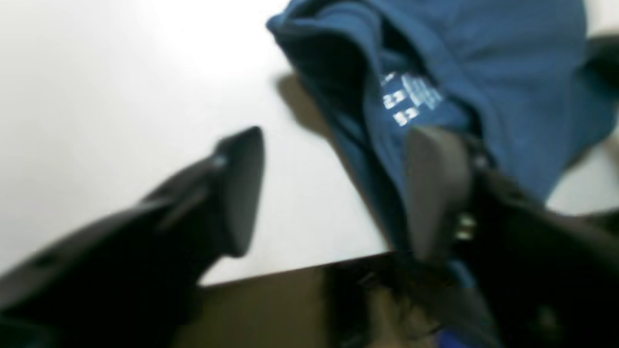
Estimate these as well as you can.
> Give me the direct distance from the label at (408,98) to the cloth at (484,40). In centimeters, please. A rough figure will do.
7
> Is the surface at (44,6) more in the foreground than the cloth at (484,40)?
yes
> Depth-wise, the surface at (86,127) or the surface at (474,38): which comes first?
surface at (86,127)
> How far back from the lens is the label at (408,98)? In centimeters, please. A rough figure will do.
19
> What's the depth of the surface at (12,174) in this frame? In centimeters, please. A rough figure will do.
17
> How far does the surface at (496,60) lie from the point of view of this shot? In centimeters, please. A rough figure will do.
21
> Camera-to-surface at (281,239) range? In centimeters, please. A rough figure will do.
19
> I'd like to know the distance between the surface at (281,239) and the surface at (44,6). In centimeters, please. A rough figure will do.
17
